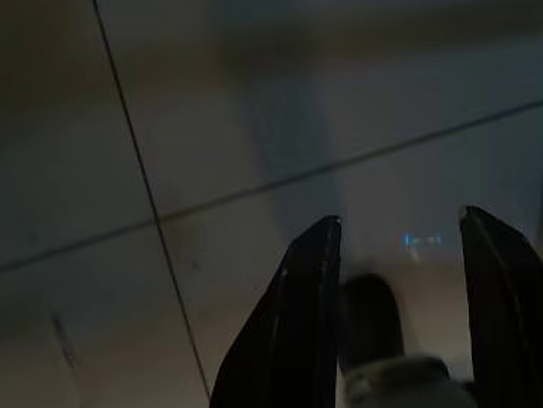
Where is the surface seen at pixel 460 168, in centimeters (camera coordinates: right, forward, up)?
(20.5, 63.3, 3.8)

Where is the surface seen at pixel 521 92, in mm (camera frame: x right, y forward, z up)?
(272, 622, 120)

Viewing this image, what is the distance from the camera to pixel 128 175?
0.694 meters

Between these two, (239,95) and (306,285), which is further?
(239,95)

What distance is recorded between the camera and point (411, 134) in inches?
25.24

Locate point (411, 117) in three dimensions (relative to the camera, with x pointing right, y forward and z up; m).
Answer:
(0.153, 0.641, 0.093)

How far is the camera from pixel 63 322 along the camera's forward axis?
2.299 feet

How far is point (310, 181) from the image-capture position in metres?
0.660

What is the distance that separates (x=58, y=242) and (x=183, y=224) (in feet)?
0.459

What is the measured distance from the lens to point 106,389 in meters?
0.696

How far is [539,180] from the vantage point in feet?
2.043

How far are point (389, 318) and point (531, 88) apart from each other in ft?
0.967

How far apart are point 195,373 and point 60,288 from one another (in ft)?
0.576

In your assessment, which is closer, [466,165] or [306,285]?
[306,285]

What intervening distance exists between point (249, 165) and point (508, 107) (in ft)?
0.954

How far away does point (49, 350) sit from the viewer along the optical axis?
70.3 centimetres

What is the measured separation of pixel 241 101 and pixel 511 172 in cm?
30.7

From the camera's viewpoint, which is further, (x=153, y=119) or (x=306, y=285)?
(x=153, y=119)

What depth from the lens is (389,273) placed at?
64.9 cm

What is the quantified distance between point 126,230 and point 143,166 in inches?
2.84

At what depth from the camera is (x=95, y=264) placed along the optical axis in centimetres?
69.7
